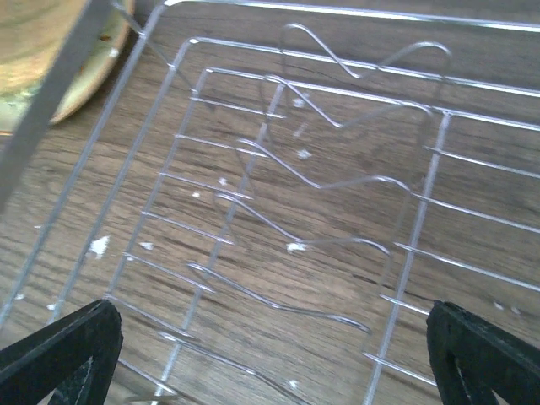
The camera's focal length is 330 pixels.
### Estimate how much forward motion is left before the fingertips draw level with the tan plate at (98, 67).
22.2 centimetres.

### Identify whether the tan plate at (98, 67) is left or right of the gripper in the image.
Left.

